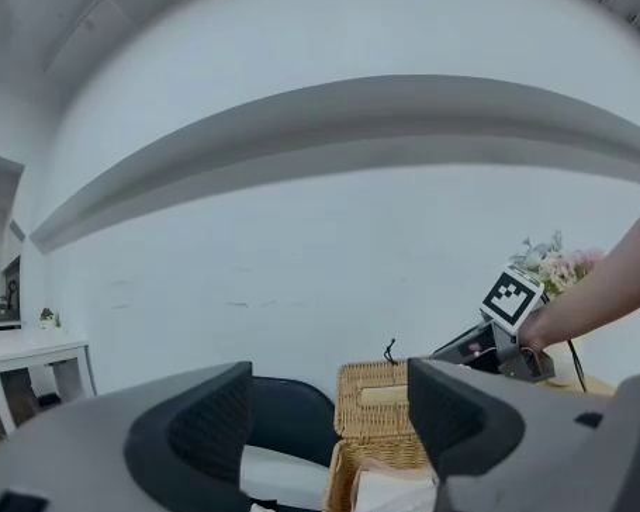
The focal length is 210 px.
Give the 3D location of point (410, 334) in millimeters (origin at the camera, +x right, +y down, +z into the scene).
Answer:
(221, 193, 479)

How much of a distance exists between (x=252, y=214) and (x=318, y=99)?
0.358 m

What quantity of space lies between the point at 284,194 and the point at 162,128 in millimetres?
453

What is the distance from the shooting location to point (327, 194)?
0.555 metres

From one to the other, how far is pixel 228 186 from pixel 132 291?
0.596 meters

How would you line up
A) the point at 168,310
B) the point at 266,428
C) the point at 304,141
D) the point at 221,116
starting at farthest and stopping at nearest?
the point at 168,310 > the point at 304,141 > the point at 221,116 > the point at 266,428

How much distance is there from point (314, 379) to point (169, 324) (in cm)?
53.3

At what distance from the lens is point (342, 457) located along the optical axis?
216mm

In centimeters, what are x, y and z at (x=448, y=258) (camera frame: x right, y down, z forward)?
(31.6, 0.4, 47.5)

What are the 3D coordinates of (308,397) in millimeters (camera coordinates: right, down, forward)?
(-29, 342, 455)

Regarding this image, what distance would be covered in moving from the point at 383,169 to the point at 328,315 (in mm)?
410

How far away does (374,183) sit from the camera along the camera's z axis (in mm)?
530

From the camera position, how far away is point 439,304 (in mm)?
470

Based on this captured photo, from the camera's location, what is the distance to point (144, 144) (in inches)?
20.97

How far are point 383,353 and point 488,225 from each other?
0.428 meters

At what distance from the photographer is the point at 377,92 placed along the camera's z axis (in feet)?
1.415

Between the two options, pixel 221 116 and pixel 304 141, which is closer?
pixel 221 116

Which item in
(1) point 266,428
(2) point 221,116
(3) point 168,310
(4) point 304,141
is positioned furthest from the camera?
(3) point 168,310

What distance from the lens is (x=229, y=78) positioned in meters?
0.481

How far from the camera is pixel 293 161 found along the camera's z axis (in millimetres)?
586

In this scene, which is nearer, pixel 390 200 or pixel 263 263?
pixel 390 200

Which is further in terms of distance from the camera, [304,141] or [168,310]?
[168,310]

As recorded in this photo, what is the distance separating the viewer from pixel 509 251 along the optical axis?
1.436 ft
